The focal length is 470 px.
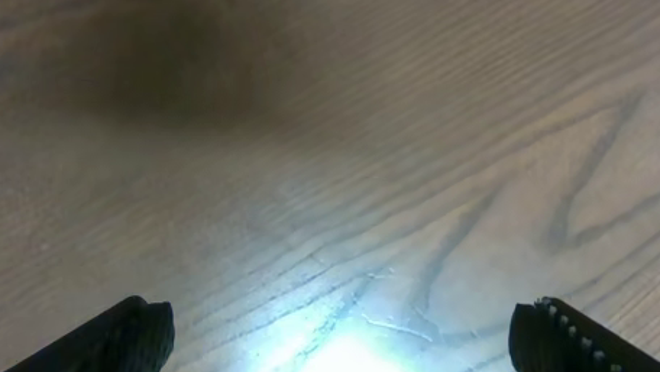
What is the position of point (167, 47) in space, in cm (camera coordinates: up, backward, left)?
(7.1, -23.9, 8.3)

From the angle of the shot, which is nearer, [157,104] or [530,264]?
[157,104]

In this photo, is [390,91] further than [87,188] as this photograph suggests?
Yes

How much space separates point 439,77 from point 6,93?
0.725 ft

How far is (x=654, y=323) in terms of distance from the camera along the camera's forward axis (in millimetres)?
277

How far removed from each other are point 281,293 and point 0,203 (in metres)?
0.141

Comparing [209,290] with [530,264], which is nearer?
[209,290]

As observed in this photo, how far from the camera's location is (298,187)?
248 mm

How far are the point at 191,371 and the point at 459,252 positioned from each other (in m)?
0.152

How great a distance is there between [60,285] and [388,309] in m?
0.164

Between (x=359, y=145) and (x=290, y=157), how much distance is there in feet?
0.124

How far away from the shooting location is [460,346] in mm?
260

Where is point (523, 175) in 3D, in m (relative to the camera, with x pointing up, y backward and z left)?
(0.006, -0.266, -0.111)

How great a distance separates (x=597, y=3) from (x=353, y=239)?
20.6 cm

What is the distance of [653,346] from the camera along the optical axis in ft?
0.909

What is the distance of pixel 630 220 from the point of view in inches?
10.85

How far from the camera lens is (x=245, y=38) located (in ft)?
0.803

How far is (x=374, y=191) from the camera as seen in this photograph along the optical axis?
25.4 cm

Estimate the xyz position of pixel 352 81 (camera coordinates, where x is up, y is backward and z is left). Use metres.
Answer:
(0.057, -0.253, -0.012)

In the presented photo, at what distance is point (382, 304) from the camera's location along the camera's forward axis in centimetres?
25.4

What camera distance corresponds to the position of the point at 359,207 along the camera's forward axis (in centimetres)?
25.3
